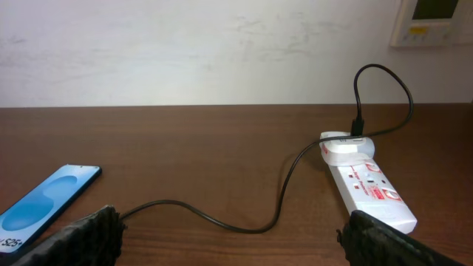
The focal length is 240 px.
Find: distance between gripper tips and the phone seen at (28, 217). [m] -> The fingertips are 0.346 m from the phone seen at (28, 217).
